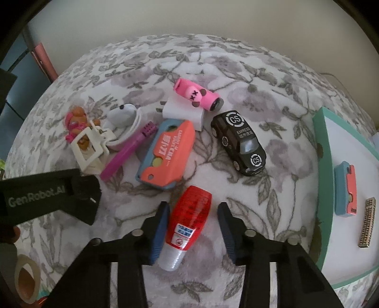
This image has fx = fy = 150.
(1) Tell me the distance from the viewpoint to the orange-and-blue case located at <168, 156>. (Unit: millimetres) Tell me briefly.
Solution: About 124mm from the camera.
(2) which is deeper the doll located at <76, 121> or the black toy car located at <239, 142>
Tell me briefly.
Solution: I'd go with the doll.
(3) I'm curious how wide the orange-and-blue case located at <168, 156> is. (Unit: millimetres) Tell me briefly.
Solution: About 37mm.
